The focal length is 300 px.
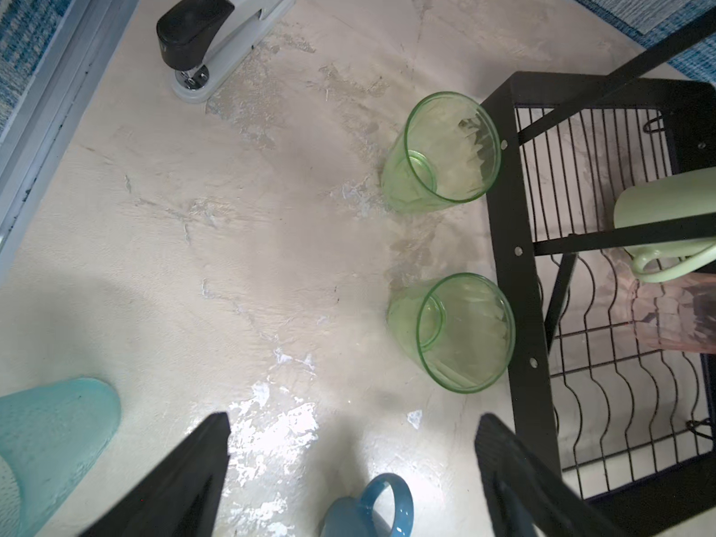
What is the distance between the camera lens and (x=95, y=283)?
24.6cm

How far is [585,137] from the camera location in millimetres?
367

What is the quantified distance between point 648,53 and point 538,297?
0.552 feet

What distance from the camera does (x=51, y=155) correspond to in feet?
0.811

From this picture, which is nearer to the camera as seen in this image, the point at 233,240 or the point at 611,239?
the point at 611,239

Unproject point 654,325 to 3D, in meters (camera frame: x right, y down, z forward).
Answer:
(0.357, 0.064, 0.368)

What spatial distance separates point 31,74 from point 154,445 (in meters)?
0.342

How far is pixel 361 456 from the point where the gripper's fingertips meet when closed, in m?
0.226

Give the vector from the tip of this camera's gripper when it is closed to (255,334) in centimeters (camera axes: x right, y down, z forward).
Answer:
(-9.2, 0.8, 17.7)

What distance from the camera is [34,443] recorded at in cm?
15.8

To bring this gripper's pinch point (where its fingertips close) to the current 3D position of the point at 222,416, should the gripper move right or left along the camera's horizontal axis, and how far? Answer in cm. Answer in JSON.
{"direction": "left", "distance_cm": 4.0}

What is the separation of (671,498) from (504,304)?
30.2 cm

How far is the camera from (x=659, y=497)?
324mm

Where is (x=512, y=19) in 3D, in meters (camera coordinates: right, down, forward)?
(0.191, -0.290, 0.367)

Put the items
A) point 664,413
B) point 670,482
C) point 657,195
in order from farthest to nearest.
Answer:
point 664,413
point 670,482
point 657,195

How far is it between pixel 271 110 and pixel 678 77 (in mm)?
574

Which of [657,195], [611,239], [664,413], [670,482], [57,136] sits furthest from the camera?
[664,413]

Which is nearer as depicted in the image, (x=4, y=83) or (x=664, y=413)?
(x=4, y=83)

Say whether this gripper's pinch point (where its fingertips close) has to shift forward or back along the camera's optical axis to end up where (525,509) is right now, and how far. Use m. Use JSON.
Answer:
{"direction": "back", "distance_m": 0.019}

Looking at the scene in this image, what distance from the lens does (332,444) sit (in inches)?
11.16

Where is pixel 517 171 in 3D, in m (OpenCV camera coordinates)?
(0.144, -0.083, 0.271)

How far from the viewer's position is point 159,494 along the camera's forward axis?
0.062 m

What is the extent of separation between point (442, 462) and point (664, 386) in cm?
29.6

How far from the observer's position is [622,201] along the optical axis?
354mm

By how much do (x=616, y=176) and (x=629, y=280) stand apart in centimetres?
12.3

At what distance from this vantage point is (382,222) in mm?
310

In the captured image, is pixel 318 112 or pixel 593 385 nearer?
pixel 318 112
